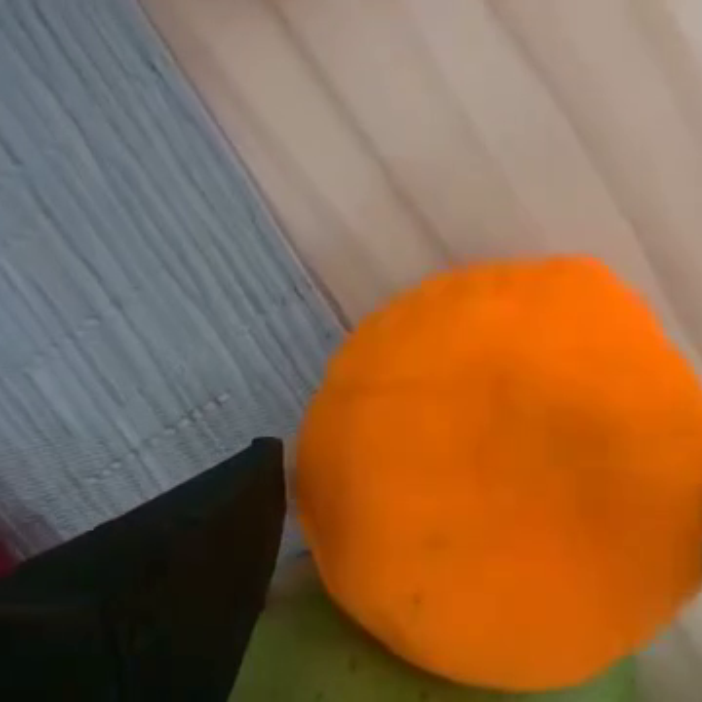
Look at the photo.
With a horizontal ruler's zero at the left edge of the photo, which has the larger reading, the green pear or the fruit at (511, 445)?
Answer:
the fruit
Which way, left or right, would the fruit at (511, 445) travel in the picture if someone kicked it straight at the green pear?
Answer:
left
